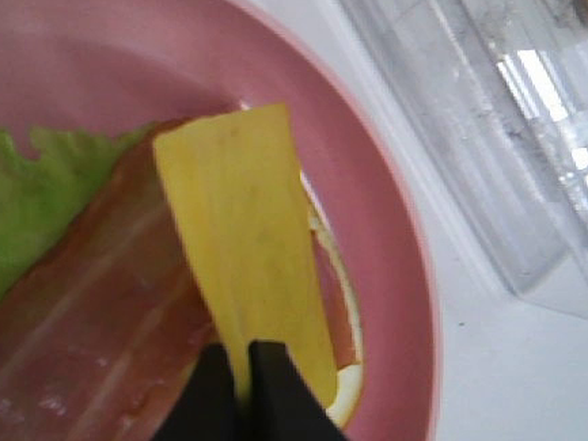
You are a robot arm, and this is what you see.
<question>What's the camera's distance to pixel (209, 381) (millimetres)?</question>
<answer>100</answer>
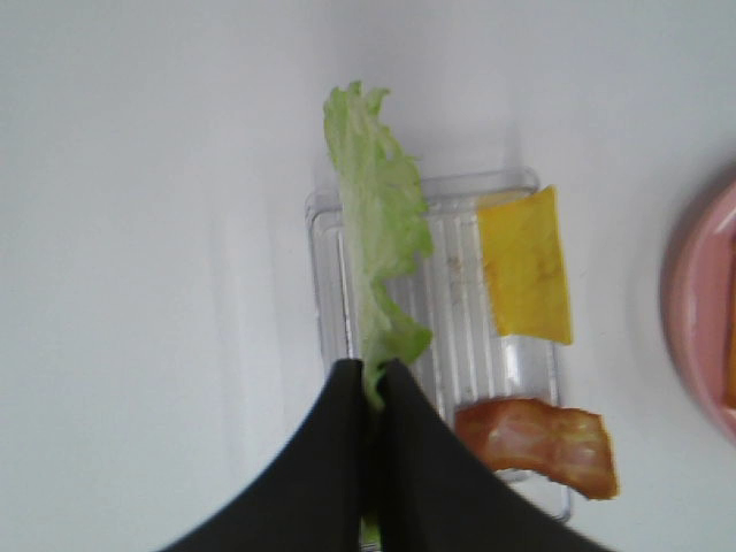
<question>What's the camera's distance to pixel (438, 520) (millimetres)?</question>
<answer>64</answer>
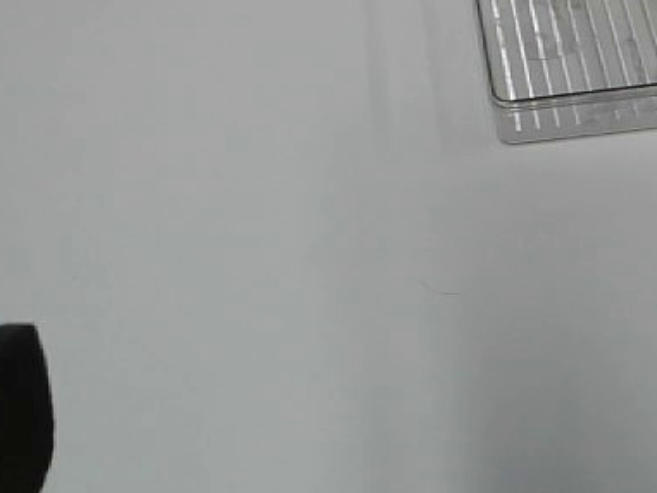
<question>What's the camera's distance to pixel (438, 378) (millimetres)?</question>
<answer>418</answer>
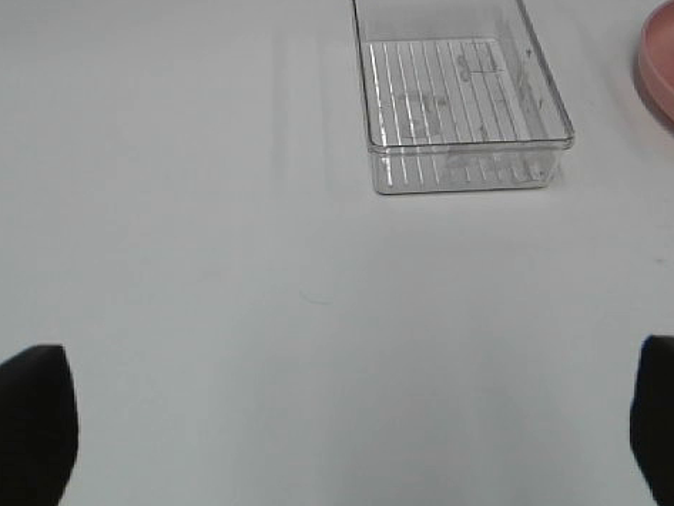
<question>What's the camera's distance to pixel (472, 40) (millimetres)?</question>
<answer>581</answer>
